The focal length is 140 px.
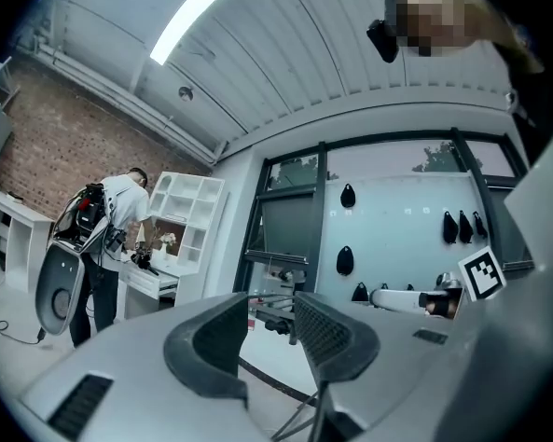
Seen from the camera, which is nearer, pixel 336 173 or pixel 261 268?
pixel 336 173

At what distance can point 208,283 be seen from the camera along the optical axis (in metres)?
1.50

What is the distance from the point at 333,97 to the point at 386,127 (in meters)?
0.70

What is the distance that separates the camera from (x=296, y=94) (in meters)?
1.35

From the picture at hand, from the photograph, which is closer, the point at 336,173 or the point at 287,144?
the point at 336,173

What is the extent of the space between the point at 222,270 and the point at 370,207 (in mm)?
1678

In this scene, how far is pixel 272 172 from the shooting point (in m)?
2.16

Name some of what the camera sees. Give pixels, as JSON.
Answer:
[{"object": "rack", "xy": [279, 317]}]

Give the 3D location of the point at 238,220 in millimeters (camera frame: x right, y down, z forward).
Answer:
(-473, -6, 1709)

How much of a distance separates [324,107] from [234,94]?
3.726 feet

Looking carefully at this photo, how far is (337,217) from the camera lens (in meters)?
1.35

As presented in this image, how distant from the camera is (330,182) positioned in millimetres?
1518

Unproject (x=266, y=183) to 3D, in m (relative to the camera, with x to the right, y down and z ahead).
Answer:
(-0.154, -0.576, 2.102)

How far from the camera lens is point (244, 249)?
5.667 ft

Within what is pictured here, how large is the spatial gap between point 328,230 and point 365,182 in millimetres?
637

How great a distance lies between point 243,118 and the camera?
1.78 meters

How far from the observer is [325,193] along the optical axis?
1.50 metres

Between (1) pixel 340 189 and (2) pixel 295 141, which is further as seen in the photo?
(2) pixel 295 141
